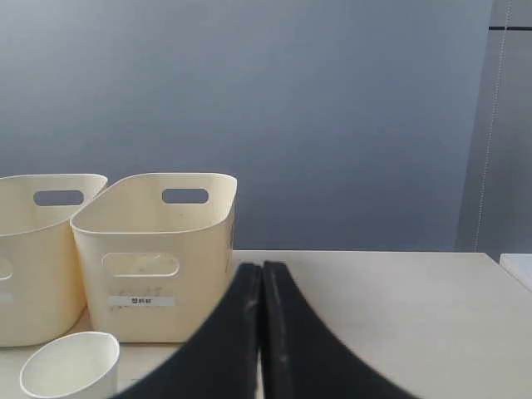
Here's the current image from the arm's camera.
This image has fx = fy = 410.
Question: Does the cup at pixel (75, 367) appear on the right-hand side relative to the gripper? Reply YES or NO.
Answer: NO

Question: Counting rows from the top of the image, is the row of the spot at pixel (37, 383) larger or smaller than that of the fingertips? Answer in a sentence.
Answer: The row number is larger for the spot at pixel (37, 383).

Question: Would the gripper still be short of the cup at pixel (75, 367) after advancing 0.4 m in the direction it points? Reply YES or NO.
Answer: NO

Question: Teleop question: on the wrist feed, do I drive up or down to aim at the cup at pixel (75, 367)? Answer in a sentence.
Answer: Judging by the wrist camera, the tool tip reaches alignment with the cup at pixel (75, 367) by moving down.

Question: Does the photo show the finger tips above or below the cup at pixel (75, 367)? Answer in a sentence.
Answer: The finger tips appear above the cup at pixel (75, 367) in the photo.

